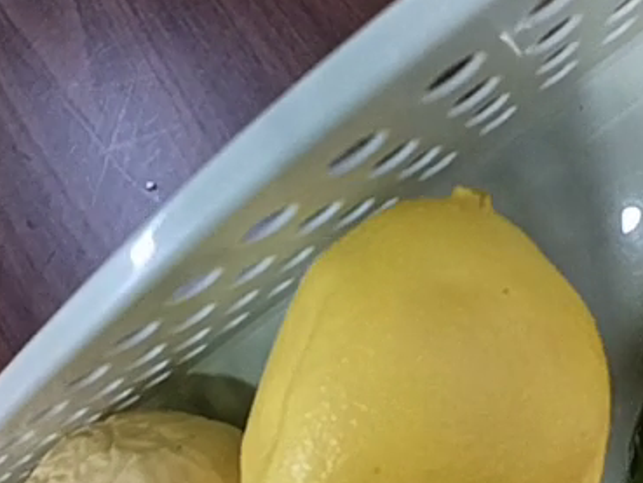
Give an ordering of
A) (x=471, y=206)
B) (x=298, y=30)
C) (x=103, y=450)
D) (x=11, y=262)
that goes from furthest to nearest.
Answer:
(x=11, y=262) → (x=298, y=30) → (x=103, y=450) → (x=471, y=206)

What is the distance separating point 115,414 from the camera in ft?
0.460

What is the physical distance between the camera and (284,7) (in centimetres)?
14.4

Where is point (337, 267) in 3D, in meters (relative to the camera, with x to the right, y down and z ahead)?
(0.002, 0.004, 0.086)

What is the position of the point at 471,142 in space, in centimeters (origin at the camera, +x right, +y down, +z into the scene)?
(2.8, -1.8, 10.7)

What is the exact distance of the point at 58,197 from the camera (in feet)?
0.594

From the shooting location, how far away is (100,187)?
0.569 feet

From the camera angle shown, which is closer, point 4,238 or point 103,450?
point 103,450

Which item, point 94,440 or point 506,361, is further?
point 94,440

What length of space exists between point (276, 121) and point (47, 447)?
11.4cm

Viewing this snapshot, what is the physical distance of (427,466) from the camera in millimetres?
73

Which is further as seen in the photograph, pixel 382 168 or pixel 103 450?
pixel 103 450

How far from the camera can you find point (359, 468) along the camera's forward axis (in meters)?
0.074

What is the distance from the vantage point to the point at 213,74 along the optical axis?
15.4cm

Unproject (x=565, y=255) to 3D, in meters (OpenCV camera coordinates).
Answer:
(0.055, 0.004, 0.125)

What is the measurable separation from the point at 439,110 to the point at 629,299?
7.6cm

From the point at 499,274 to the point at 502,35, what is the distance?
3.4 centimetres

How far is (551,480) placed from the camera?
0.075 metres

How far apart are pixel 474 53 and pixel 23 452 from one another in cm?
12.5

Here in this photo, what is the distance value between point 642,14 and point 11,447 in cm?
15.0

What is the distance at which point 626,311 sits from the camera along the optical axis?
4.76 inches

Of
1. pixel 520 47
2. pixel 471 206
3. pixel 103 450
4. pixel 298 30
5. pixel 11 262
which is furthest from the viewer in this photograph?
pixel 11 262

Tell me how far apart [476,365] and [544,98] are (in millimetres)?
65
